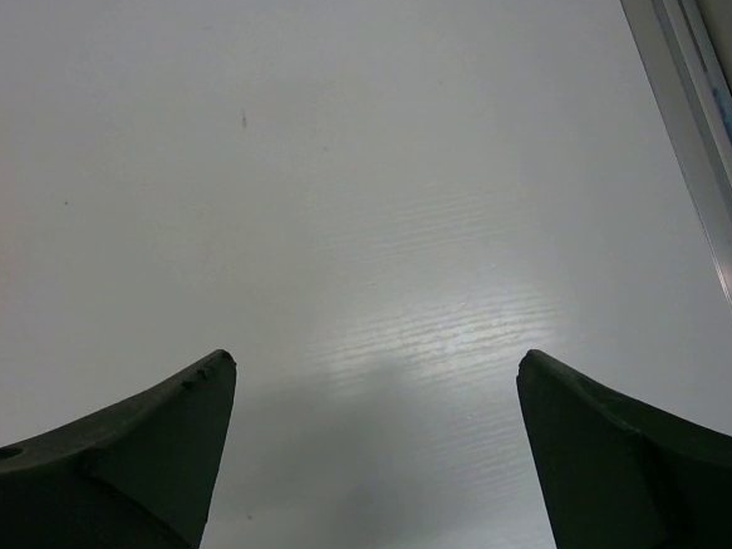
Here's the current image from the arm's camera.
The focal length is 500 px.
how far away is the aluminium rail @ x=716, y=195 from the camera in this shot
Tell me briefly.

Approximately 12.3 inches.

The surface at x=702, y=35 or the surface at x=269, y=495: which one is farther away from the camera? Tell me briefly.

The surface at x=702, y=35, I'd say.

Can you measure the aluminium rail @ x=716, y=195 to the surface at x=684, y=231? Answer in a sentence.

I get 1.6 inches.

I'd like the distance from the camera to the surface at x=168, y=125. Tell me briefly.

12.8 inches.

